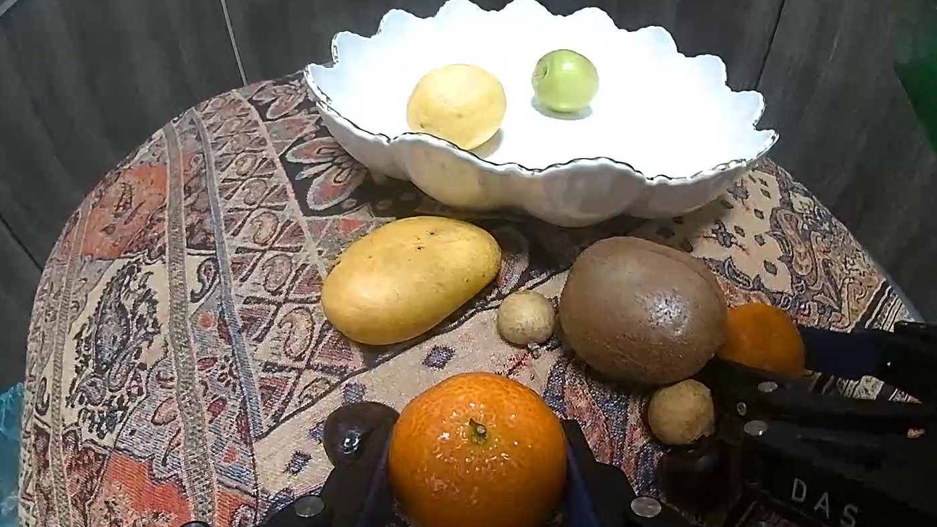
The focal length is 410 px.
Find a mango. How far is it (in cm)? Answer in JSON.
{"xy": [412, 279], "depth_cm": 15.1}
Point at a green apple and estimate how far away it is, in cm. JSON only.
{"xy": [565, 81], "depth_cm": 23.6}
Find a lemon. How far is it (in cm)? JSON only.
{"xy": [456, 106], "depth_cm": 19.8}
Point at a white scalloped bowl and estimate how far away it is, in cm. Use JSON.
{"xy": [615, 193], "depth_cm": 14.3}
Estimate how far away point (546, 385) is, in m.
0.158
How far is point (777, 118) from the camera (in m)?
0.309
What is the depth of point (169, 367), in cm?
15.5
